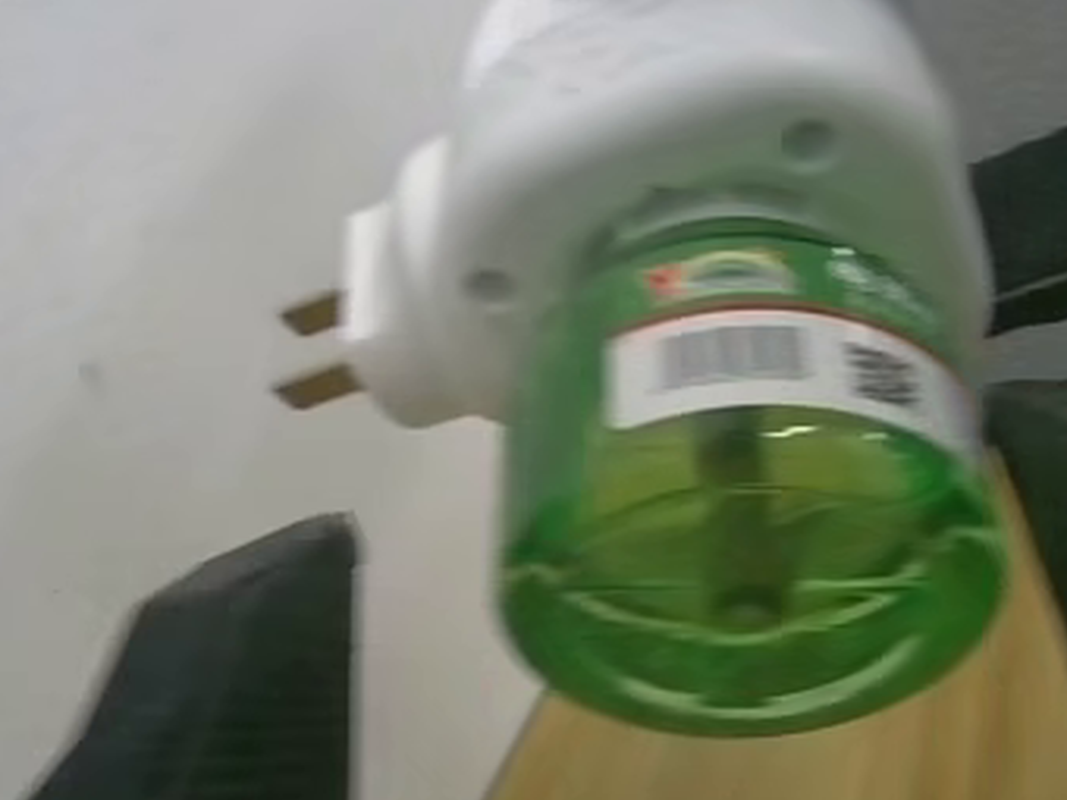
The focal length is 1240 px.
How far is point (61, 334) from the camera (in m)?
0.214
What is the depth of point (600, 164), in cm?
10.8
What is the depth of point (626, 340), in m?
0.099
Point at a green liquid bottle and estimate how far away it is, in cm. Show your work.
Position in the image: (757, 603)
Edges: (751, 221), (751, 732)
Span in pixels = 732 - 221 = 511 px
Actual span ≈ 4.4 cm
Distance from the camera = focal length × actual span / span in pixels = 1240 × 4.4 / 511 = 10.7 cm
